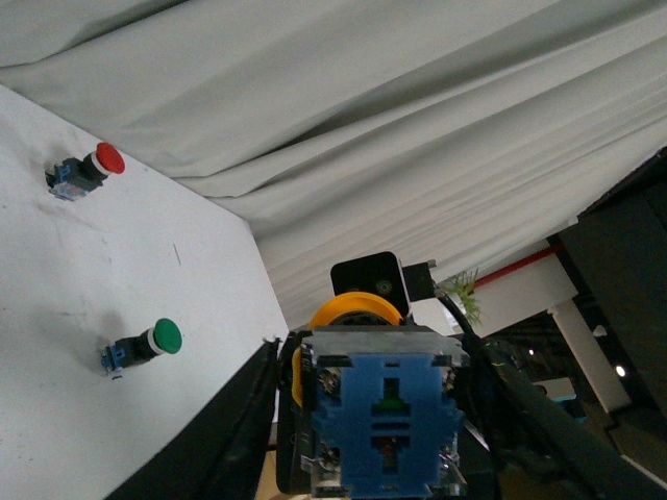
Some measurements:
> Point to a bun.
I'd need a view that shows the bun, and this one doesn't.
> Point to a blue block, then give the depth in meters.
386,417, 0.089m
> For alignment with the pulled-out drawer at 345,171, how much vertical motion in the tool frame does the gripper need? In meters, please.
I can't see the pulled-out drawer here.
